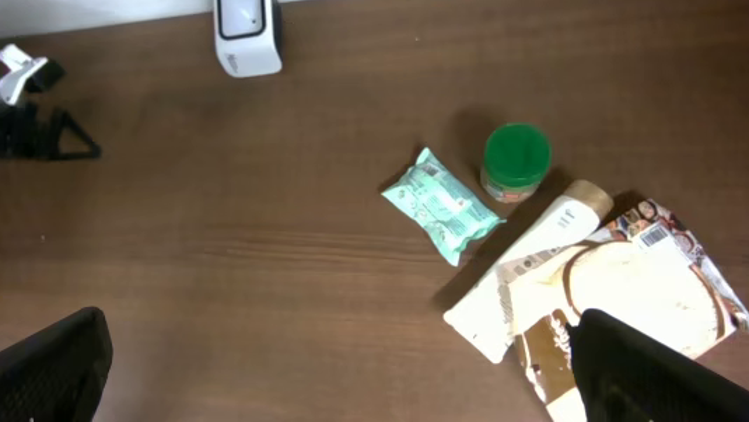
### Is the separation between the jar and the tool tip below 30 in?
Yes

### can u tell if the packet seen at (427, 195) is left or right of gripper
Right

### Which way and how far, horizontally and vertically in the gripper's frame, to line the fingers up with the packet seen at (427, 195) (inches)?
Right: 4.1 in, down: 6.9 in

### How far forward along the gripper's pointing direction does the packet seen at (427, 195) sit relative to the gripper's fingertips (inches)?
~15.5 in

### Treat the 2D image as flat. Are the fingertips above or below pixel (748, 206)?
Below

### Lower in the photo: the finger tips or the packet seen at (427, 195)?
The finger tips

